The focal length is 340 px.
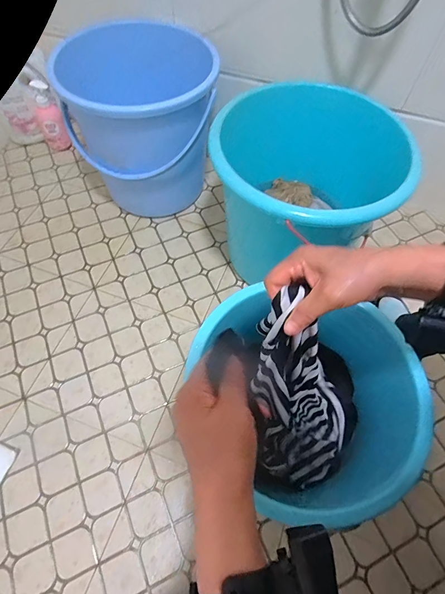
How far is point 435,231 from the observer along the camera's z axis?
1029mm

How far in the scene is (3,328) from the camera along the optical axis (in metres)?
0.83

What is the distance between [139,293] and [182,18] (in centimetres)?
71.5

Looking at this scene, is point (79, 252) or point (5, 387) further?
point (79, 252)

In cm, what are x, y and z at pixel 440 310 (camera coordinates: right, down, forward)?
(20.8, 1.3, 32.0)

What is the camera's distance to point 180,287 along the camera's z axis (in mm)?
896

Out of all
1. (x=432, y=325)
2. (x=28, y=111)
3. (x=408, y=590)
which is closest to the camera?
(x=432, y=325)

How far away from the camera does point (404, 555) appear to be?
0.63 metres

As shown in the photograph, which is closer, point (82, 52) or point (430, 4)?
point (430, 4)

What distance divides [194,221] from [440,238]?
73.4cm

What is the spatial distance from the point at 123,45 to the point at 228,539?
3.118 ft

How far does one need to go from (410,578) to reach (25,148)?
152.4 cm

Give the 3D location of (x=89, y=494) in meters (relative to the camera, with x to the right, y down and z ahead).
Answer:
(-0.266, 0.395, 0.673)

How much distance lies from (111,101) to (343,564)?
111.1 cm

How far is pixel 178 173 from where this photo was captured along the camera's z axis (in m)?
0.96

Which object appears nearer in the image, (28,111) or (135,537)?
(135,537)

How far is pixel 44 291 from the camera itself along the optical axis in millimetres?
884

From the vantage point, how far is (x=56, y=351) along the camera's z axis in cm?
80.7

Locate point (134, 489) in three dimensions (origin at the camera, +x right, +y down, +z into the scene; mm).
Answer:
(-177, 389, 678)

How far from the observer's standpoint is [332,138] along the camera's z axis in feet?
2.54

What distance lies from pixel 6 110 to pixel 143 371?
91.9 centimetres

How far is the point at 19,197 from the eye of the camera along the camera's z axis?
1.03 m

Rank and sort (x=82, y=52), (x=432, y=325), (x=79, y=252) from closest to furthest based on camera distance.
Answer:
(x=432, y=325), (x=82, y=52), (x=79, y=252)
